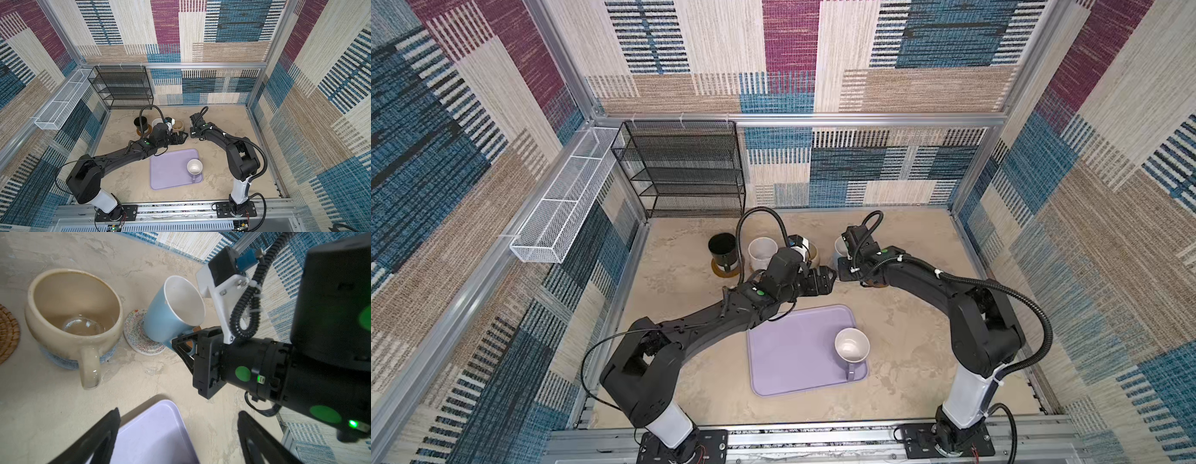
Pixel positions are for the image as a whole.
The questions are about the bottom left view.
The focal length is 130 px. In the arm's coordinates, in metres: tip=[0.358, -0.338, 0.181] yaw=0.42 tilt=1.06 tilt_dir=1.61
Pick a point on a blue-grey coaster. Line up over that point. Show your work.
Blue-grey coaster: at (60, 361)
Going straight down, the gripper lands at: (121, 418)
Error right in the picture ≈ -0.100 m
Error up in the picture ≈ 0.068 m
Picture right, in the arm's axes = (cos(yaw), sin(yaw)) = (cos(0.42), sin(0.42)) = (0.913, 0.408)
Picture up, in the arm's axes = (-sin(yaw), cos(yaw)) = (-0.408, 0.913)
Move = error right × picture right + error up × picture up = -0.100 × (0.913, 0.408) + 0.068 × (-0.408, 0.913) = (-0.119, 0.021) m
New position = tip + move = (0.358, -0.338) + (-0.119, 0.021) = (0.239, -0.317) m
Distance to move = √((-0.119)² + 0.021²) = 0.121 m
Lined up to begin with (within 0.02 m)? 0.121 ≥ 0.02, so no
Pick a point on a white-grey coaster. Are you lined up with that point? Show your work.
White-grey coaster: at (138, 340)
Going straight down, the gripper lands at: (121, 418)
Error right in the picture ≈ 0.005 m
Error up in the picture ≈ 0.132 m
Picture right, in the arm's axes = (cos(yaw), sin(yaw)) = (cos(0.42), sin(0.42)) = (0.913, 0.408)
Picture up, in the arm's axes = (-sin(yaw), cos(yaw)) = (-0.408, 0.913)
Move = error right × picture right + error up × picture up = 0.005 × (0.913, 0.408) + 0.132 × (-0.408, 0.913) = (-0.049, 0.123) m
New position = tip + move = (0.358, -0.338) + (-0.049, 0.123) = (0.309, -0.215) m
Distance to move = √((-0.049)² + 0.123²) = 0.132 m
Lined up (within 0.02 m)? 0.132 ≥ 0.02, so no
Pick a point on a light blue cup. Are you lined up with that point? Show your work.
Light blue cup: at (166, 316)
Going straight down, the gripper lands at: (121, 418)
Error right in the picture ≈ 0.011 m
Error up in the picture ≈ 0.120 m
Picture right, in the arm's axes = (cos(yaw), sin(yaw)) = (cos(0.42), sin(0.42)) = (0.913, 0.408)
Picture up, in the arm's axes = (-sin(yaw), cos(yaw)) = (-0.408, 0.913)
Move = error right × picture right + error up × picture up = 0.011 × (0.913, 0.408) + 0.120 × (-0.408, 0.913) = (-0.039, 0.114) m
New position = tip + move = (0.358, -0.338) + (-0.039, 0.114) = (0.319, -0.224) m
Distance to move = √((-0.039)² + 0.114²) = 0.120 m
Lined up (within 0.02 m)? 0.120 ≥ 0.02, so no
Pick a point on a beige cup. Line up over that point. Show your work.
Beige cup: at (74, 312)
Going straight down, the gripper lands at: (121, 418)
Error right in the picture ≈ -0.103 m
Error up in the picture ≈ 0.137 m
Picture right, in the arm's axes = (cos(yaw), sin(yaw)) = (cos(0.42), sin(0.42)) = (0.913, 0.408)
Picture up, in the arm's axes = (-sin(yaw), cos(yaw)) = (-0.408, 0.913)
Move = error right × picture right + error up × picture up = -0.103 × (0.913, 0.408) + 0.137 × (-0.408, 0.913) = (-0.150, 0.083) m
New position = tip + move = (0.358, -0.338) + (-0.150, 0.083) = (0.208, -0.255) m
Distance to move = √((-0.150)² + 0.083²) = 0.171 m
Lined up to begin with (within 0.02 m)? 0.171 ≥ 0.02, so no
